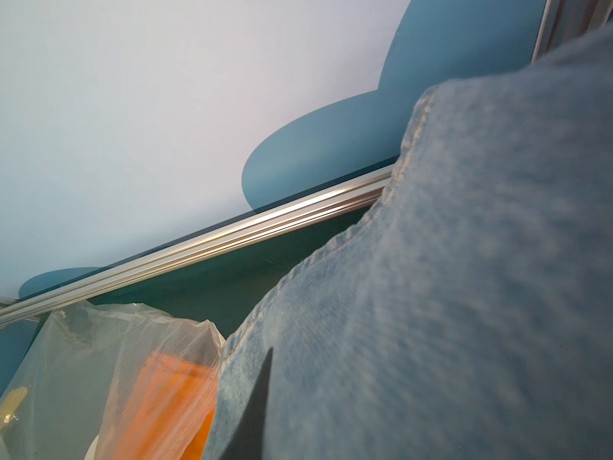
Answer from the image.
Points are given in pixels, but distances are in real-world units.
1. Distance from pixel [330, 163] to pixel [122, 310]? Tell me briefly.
approx 0.521 m
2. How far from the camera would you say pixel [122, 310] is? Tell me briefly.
About 0.535 m.
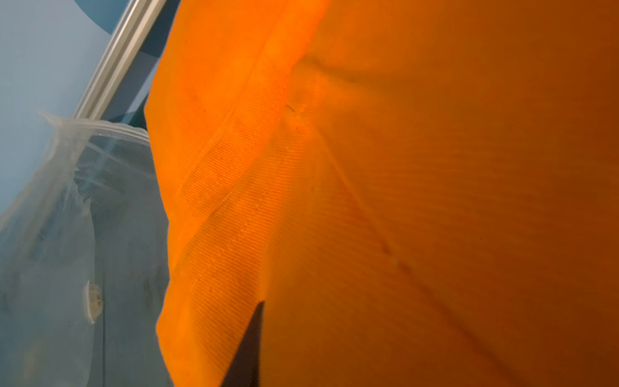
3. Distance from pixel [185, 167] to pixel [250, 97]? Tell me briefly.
approx 0.059 m
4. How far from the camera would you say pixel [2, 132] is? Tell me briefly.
About 0.422 m.
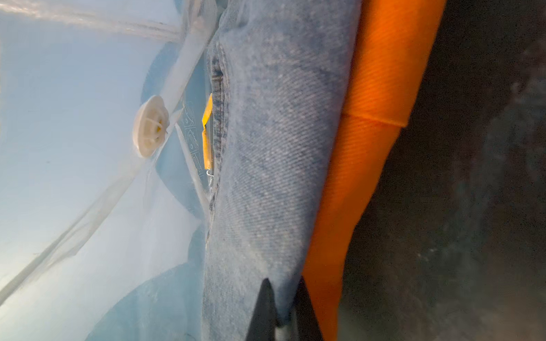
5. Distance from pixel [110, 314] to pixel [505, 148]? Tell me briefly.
approx 0.909 m
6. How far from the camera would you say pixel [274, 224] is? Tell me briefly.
About 0.089 m.
